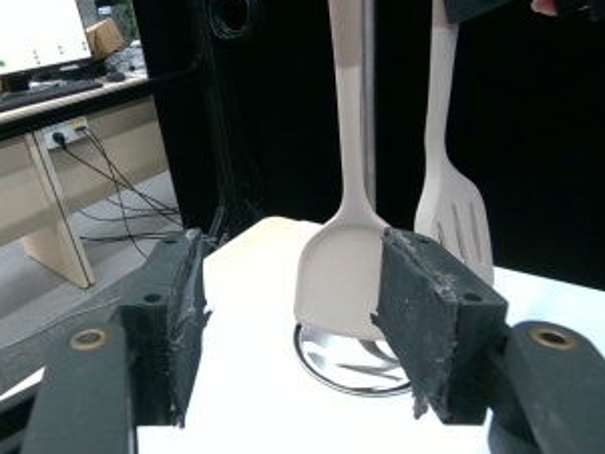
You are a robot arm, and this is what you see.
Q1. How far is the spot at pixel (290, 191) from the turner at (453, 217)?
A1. They're about 124 centimetres apart.

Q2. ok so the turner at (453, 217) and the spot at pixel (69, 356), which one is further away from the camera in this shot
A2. The more distant is the turner at (453, 217).

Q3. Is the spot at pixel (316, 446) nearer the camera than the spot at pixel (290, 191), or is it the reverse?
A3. The spot at pixel (316, 446) is in front.

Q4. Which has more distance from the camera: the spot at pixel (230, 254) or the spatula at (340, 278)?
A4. It's the spot at pixel (230, 254).

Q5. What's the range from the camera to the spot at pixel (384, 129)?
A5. Depth: 121 centimetres.

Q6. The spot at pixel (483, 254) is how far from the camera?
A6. I'd say 31 centimetres.

